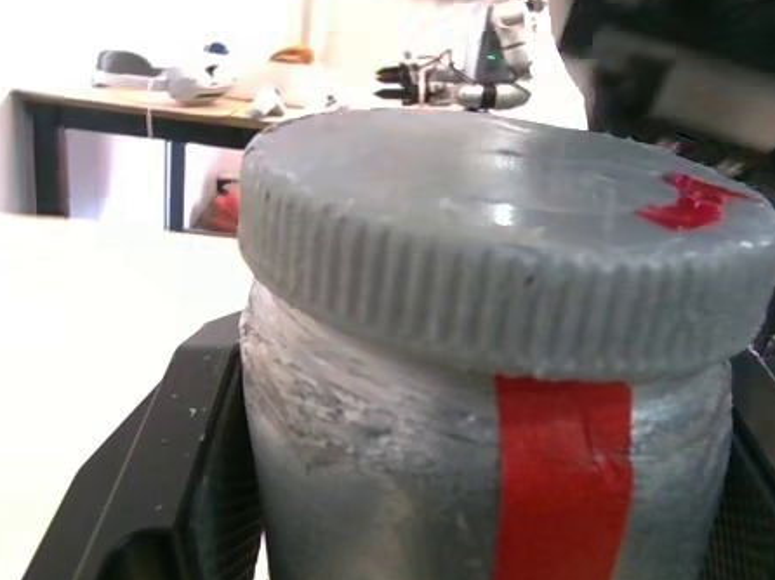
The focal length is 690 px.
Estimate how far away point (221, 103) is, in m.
1.258
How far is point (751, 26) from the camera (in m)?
0.101
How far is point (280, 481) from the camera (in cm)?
6.4
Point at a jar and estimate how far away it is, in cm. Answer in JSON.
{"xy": [362, 561], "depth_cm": 6.1}
